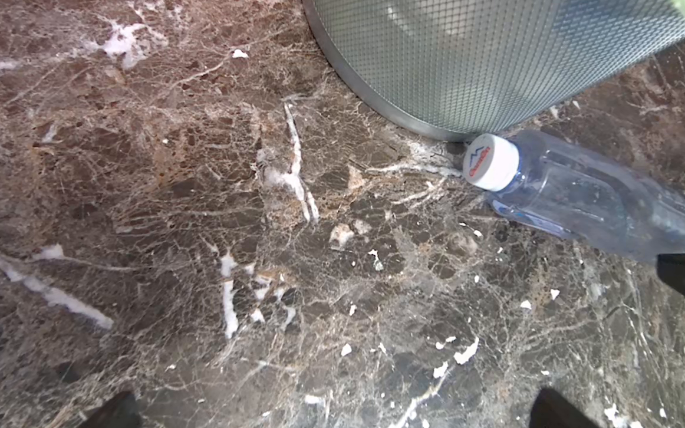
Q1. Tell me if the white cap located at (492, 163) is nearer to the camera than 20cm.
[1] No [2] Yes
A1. 1

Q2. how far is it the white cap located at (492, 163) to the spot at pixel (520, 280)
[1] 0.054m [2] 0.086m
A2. 2

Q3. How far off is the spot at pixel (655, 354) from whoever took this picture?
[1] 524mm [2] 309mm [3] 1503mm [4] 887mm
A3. 2

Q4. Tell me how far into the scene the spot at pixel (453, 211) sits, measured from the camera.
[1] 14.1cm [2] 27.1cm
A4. 2

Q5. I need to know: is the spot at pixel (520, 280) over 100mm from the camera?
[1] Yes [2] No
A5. 1

